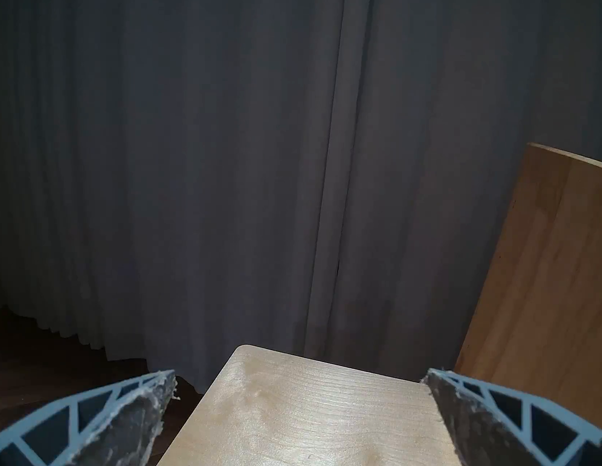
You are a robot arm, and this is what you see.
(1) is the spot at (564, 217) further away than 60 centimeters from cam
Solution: no
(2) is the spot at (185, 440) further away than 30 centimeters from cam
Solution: yes
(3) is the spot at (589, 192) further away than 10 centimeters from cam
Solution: yes
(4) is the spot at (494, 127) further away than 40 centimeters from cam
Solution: yes
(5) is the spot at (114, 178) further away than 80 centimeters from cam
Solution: yes
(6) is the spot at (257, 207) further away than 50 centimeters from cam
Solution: yes
